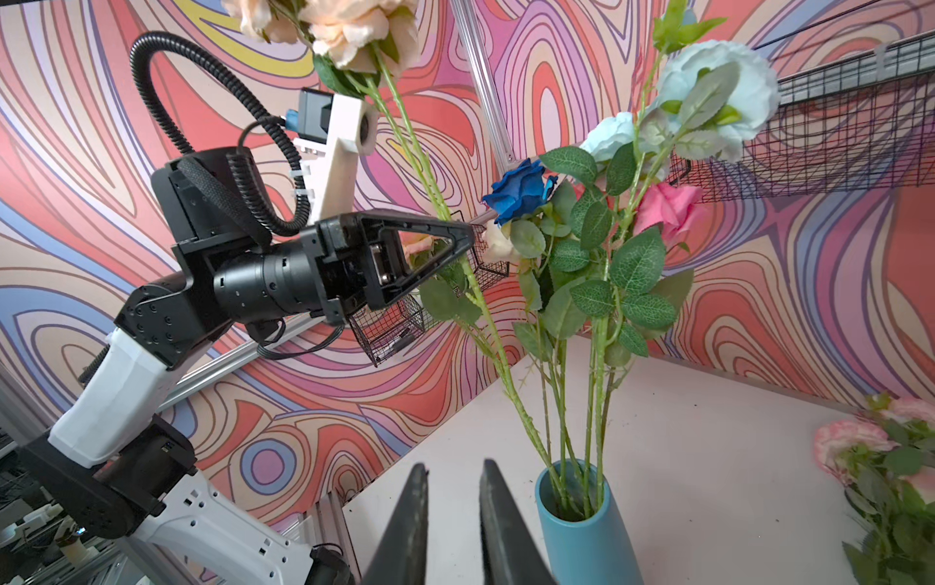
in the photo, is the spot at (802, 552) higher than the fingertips no
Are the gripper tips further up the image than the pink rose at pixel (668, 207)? no
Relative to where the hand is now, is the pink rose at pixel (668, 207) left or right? right
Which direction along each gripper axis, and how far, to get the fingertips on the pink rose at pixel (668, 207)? right: 6.6 in, up: 1.2 in, forward: 7.7 in
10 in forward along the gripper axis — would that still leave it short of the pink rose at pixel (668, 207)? no
